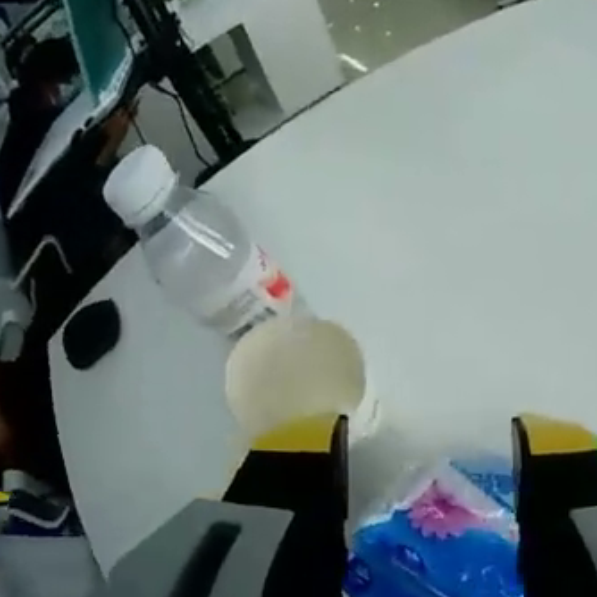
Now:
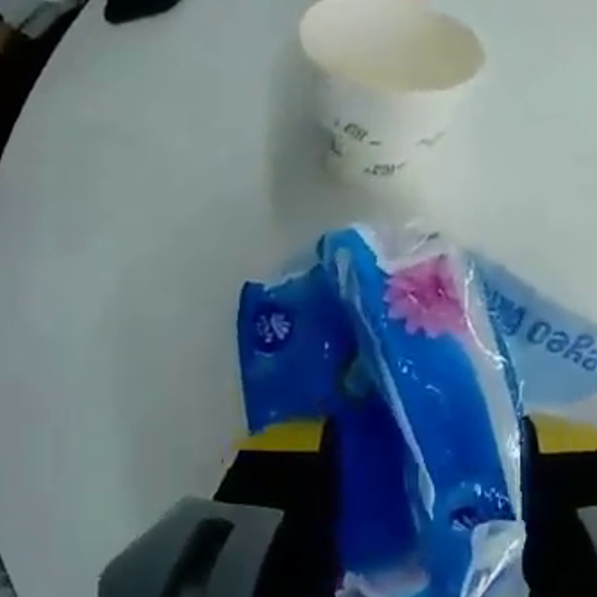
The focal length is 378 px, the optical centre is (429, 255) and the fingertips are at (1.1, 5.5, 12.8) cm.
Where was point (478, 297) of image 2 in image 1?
[476, 488]
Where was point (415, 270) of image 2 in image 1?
[423, 498]
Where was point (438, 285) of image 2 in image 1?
[443, 501]
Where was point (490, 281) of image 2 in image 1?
[479, 468]
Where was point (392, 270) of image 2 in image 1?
[409, 506]
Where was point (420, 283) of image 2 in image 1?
[432, 504]
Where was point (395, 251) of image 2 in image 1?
[403, 494]
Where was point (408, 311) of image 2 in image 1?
[434, 526]
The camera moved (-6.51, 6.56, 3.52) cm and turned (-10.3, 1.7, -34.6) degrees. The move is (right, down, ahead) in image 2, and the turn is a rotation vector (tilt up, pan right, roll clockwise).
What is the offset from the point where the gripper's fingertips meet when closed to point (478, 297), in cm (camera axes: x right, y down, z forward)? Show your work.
Same point in image 1: (476, 488)
Lens distortion: too large to triangulate
Estimated depth ≈ 15.2 cm
Right of the camera = (x - centre x) * depth / focal length = (478 - 429) * 15.2 / 378 = 2.0 cm
Down from the camera = (y - centre y) * depth / focal length = (297 - 255) * 15.2 / 378 = 1.7 cm
From the fingertips = (right, down, depth) - fingertips = (2.0, 1.7, 15.2) - (1.1, 5.5, 12.8) = (0.9, -3.8, 2.4) cm
Is that point where the fingertips would close? no
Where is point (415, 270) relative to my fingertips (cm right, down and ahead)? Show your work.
Same point in image 1: (423, 498)
Lens distortion: too large to triangulate
Estimated depth ≈ 14.7 cm
Right of the camera = (x - centre x) * depth / focal length = (415 - 429) * 14.7 / 378 = -0.5 cm
Down from the camera = (y - centre y) * depth / focal length = (270 - 255) * 14.7 / 378 = 0.6 cm
From the fingertips = (right, down, depth) - fingertips = (-0.5, 0.6, 14.7) - (1.1, 5.5, 12.8) = (-1.6, -4.9, 1.9) cm
Is that point where the fingertips would close? no
